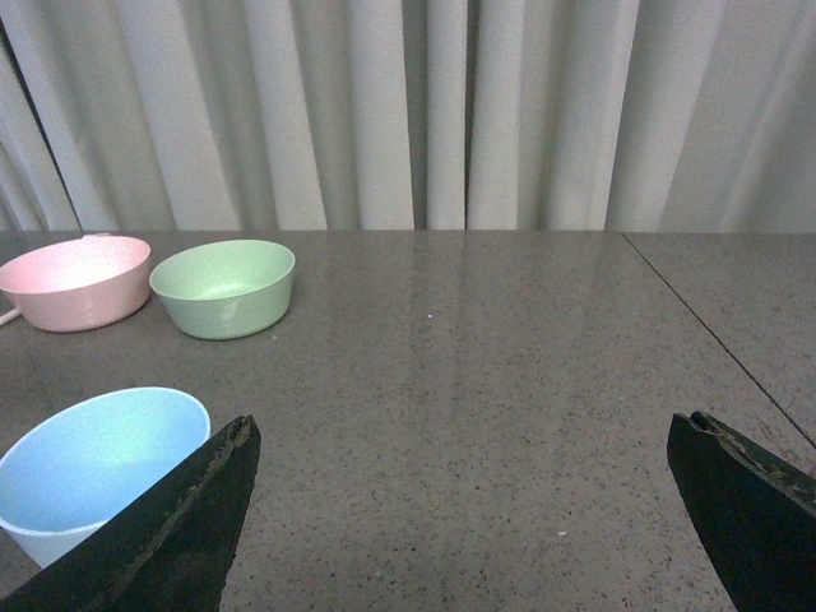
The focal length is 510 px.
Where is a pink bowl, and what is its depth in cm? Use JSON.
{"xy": [89, 296], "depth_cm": 40.8}
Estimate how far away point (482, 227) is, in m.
0.628
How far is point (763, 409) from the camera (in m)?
0.337
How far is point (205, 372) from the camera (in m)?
0.376
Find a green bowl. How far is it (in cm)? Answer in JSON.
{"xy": [211, 306], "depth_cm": 38.5}
